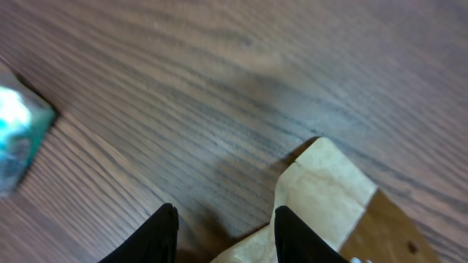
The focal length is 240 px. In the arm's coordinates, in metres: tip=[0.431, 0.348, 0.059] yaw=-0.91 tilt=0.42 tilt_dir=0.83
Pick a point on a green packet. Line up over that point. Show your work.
Green packet: at (26, 112)
Where the gripper would land: (239, 181)
Error right in the image ≈ -0.131 m
Error up in the image ≈ 0.043 m
Image right, in the arm's axes = (cos(yaw), sin(yaw)) = (cos(-0.91), sin(-0.91)) = (0.614, -0.790)
Image up, in the arm's axes = (-sin(yaw), cos(yaw)) = (0.790, 0.614)
Move = error right × image right + error up × image up = -0.131 × (0.614, -0.790) + 0.043 × (0.790, 0.614) = (-0.046, 0.130) m
Target = tip + move = (0.431, 0.348) + (-0.046, 0.130) = (0.385, 0.478) m
Length of the move = √((-0.046)² + 0.130²) = 0.138 m
Lined up to begin with (within 0.02 m)? 0.138 ≥ 0.02, so no
